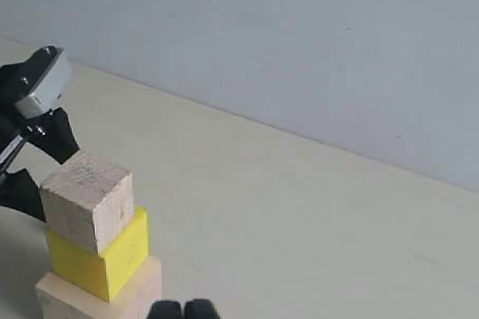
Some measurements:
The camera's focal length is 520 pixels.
- estimated 3D distance, the small wood cube at (87, 194) to the yellow cube at (104, 273): 7.2 centimetres.
- the small wood cube at (87, 194) span across: 7.2 centimetres.
- measured depth of the small wood cube at (87, 194): 37.1 centimetres.
- the yellow cube at (104, 273) depth: 40.7 centimetres.
